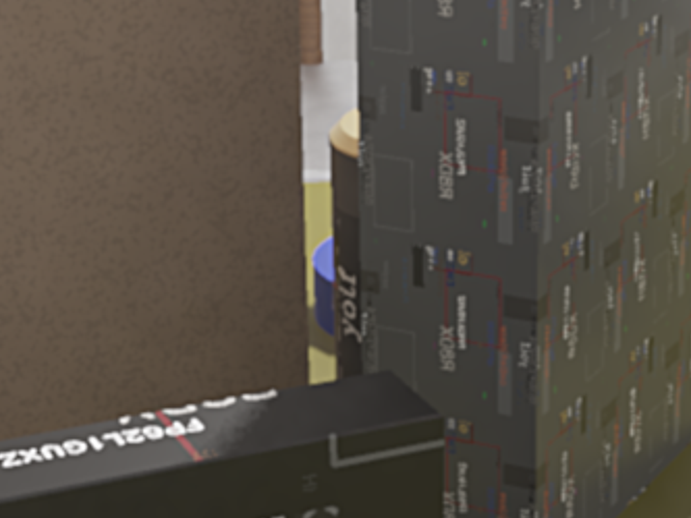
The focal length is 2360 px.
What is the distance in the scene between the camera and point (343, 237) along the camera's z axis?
842 millimetres

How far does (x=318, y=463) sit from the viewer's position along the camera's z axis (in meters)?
0.63

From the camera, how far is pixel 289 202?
2.697 feet

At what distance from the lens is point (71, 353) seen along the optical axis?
0.80m

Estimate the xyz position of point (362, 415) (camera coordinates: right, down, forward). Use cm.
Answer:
(0.4, 4.3, 64.5)

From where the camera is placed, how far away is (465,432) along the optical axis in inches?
28.64

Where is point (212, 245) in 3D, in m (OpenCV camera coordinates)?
(-0.045, -0.005, 0.813)

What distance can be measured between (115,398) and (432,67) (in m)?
0.19

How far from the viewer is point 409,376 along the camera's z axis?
0.73 meters

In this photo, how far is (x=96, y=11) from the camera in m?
0.77

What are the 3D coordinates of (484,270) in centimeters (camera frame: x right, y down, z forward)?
(4.2, 0.3, 70.6)

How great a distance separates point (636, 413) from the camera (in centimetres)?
78.8

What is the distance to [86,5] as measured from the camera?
766 mm
